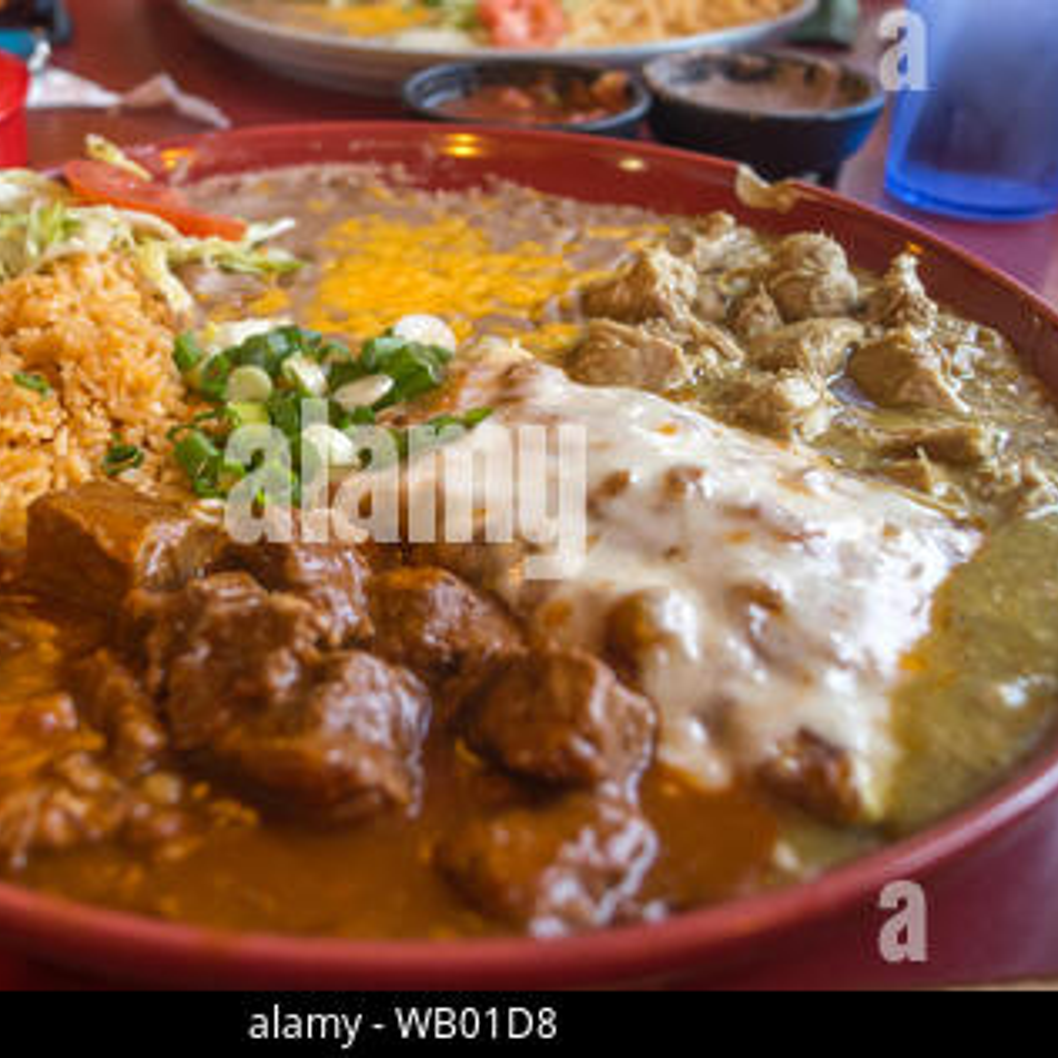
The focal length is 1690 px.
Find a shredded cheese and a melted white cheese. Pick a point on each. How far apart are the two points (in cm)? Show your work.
Shredded cheese: pixel (430, 276), depth: about 46.8 cm
Melted white cheese: pixel (728, 570), depth: about 32.9 cm
Gap in the image plane: about 9.6 cm
Depth gap = 46.8 - 32.9 = 13.9 cm
Distance = sqrt(gap in the image plane^2 + depth gap^2) = sqrt(9.6^2 + 13.9^2) = 16.9 cm
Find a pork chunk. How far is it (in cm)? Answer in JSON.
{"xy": [554, 865], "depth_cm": 28.5}
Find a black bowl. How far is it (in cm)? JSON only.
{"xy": [520, 75], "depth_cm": 56.6}
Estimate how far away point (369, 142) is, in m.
0.524
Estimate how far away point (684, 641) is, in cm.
31.8
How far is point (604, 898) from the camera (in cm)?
28.8
